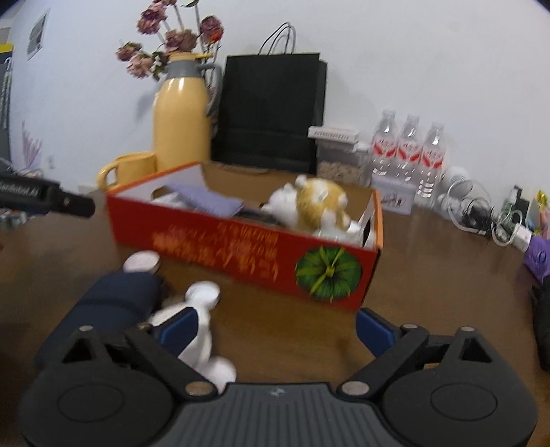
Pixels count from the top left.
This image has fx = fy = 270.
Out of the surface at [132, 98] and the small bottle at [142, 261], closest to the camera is the small bottle at [142, 261].
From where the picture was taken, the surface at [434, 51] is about 47.6 centimeters away.
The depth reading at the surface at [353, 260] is 21.2 centimeters.
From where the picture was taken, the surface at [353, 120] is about 62.9 centimeters away.
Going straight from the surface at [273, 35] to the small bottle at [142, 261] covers 62.7 centimeters.
